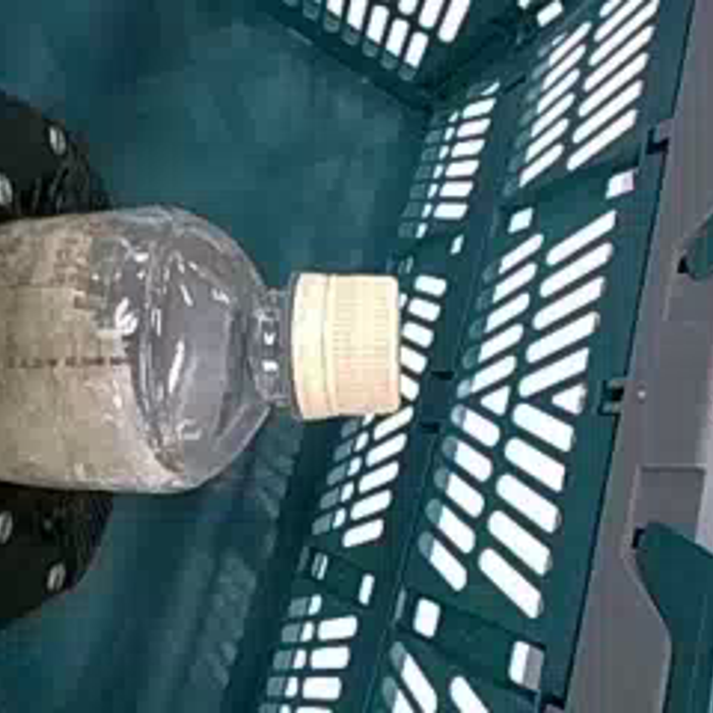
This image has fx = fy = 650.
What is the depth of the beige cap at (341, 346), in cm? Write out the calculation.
Actual span ≈ 2.4 cm
Endpoints: (289, 346), (399, 346)
Apparent span = 399 - 289 = 110 px
Distance from the camera = focal length * actual span / apparent span = 650 * 2.4 / 110 = 14.2 cm
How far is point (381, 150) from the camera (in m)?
0.412
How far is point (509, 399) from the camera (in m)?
0.245
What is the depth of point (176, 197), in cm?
34.9
